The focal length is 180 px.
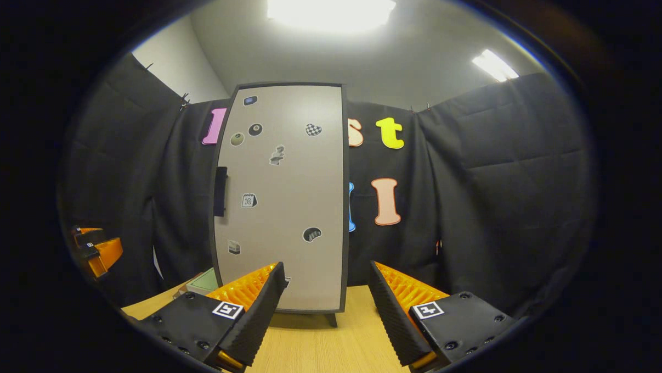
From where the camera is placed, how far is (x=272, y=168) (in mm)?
433

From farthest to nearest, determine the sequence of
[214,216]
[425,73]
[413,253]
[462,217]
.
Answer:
[425,73]
[413,253]
[462,217]
[214,216]

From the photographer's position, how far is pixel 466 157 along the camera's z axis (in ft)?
2.29

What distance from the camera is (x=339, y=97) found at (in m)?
0.49

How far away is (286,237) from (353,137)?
33.46 inches

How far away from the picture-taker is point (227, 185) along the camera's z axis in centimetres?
41.1

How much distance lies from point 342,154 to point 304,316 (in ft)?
2.11

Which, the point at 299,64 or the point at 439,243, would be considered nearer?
the point at 439,243

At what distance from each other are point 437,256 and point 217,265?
100.3 cm

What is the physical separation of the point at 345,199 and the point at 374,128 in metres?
0.83

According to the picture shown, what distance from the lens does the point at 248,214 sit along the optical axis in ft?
1.33

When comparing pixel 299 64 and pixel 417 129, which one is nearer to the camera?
pixel 417 129

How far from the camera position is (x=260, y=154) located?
0.43 metres

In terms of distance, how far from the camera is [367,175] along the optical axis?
3.407 ft

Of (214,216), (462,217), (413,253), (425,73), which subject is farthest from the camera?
(425,73)

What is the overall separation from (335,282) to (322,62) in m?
2.58

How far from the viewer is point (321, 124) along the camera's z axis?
1.527ft

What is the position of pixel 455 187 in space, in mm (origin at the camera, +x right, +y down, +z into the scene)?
(650, 0, 752)

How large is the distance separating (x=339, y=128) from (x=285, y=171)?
0.650 feet

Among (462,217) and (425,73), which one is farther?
(425,73)

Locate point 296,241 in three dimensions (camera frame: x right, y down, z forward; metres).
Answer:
(-0.085, 0.153, 0.409)

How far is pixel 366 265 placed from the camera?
98.7cm

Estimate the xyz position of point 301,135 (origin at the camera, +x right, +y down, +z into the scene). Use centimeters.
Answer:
(-7.9, -15.6, 45.5)
